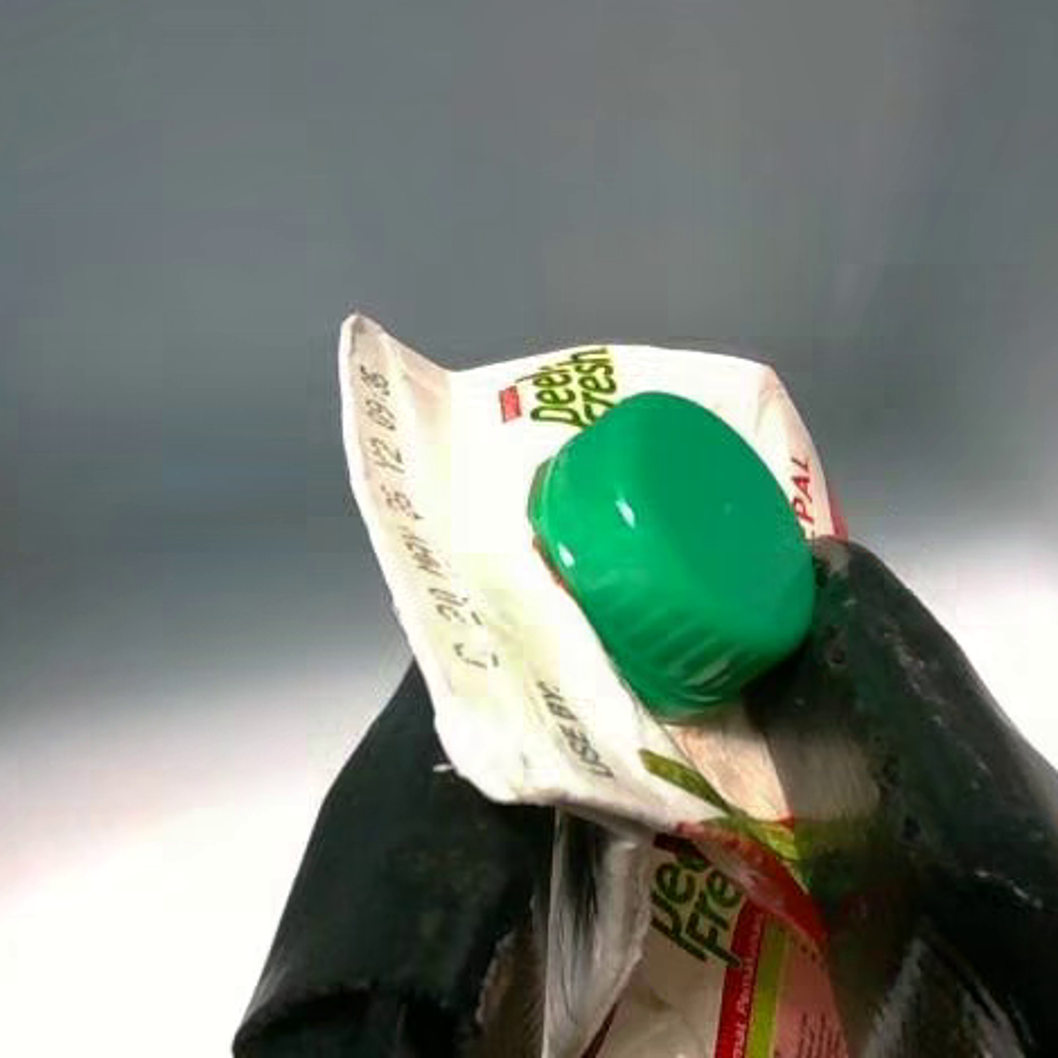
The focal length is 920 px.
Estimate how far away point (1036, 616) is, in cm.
18.9
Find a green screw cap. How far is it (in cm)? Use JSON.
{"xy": [673, 551], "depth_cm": 7.7}
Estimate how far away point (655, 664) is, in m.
0.078
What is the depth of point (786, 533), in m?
0.087
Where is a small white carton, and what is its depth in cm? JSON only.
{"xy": [549, 628], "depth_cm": 7.7}
